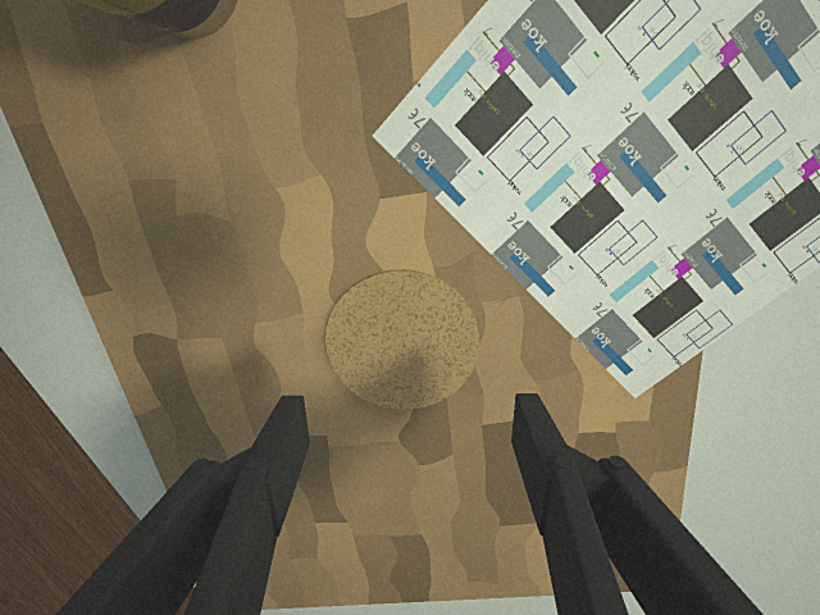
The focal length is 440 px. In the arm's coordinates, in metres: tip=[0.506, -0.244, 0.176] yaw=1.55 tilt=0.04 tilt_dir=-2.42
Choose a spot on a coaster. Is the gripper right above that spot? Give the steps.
Coaster: at (402, 338)
Where the gripper would land: (415, 324)
Offset right in the picture ≈ -0.007 m
Offset up in the picture ≈ -0.009 m
Picture right, in the arm's axes = (cos(yaw), sin(yaw)) = (cos(1.55), sin(1.55)) = (0.021, 1.000)
Picture up, in the arm's axes = (-sin(yaw), cos(yaw)) = (-1.000, 0.021)
Move = offset right × picture right + offset up × picture up = -0.007 × (0.021, 1.000) + (-0.009) × (-1.000, 0.021) = (0.009, -0.007) m
New position = tip + move = (0.506, -0.244) + (0.009, -0.007) = (0.515, -0.251) m
Distance to move = √(0.009² + (-0.007)²) = 0.011 m
Lined up (within 0.02 m)? 0.011 < 0.02, so yes
